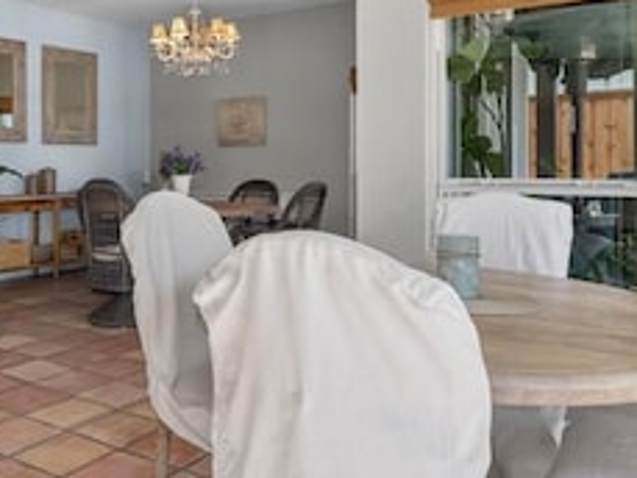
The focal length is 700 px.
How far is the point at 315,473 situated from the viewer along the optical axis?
1.10m

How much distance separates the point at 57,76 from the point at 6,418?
4517 millimetres

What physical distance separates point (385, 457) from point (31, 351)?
10.3 feet

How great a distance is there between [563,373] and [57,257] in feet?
18.5

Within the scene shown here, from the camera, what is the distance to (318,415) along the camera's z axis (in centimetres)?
108

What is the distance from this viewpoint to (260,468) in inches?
45.6

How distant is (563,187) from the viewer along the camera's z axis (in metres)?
3.08

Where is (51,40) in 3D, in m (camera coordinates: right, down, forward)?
(-2.64, -1.96, 6.31)

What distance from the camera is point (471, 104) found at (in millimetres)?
3179

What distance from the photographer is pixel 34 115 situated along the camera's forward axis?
619cm

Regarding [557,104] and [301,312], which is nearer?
[301,312]

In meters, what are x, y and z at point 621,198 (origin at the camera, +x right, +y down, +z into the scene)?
(1.15, -0.18, 2.96)

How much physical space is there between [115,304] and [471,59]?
9.77 ft

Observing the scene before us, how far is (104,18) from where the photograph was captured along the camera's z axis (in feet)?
22.3

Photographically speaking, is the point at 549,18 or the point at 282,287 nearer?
the point at 282,287

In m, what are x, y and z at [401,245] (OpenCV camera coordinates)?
(0.33, 0.01, 3.18)

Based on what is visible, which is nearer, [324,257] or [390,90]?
[324,257]

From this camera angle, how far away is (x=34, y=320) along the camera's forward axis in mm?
4413

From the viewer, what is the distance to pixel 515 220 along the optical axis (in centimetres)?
252

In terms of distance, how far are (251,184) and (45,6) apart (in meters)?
2.64

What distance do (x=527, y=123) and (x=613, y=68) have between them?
0.39 m
